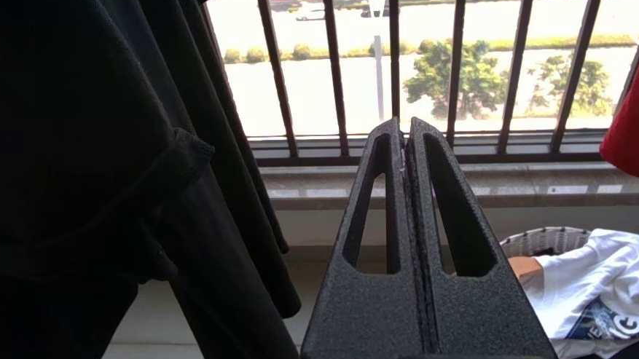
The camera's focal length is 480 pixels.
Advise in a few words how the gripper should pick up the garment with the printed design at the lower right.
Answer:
Pinch a loose fold, lift gently.
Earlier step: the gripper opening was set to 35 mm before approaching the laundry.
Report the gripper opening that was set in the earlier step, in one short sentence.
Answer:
The gripper opening was set to 35 mm.
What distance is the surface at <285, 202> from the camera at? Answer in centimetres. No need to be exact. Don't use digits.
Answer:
One hundred twenty-three centimetres.
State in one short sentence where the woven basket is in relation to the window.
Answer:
The woven basket is below the window.
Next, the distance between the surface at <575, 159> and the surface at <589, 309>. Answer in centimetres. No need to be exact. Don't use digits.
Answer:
Forty-seven centimetres.
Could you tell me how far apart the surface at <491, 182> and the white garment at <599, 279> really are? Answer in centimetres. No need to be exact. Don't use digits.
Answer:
Thirty-seven centimetres.
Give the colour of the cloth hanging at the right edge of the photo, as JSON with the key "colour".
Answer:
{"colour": "red"}
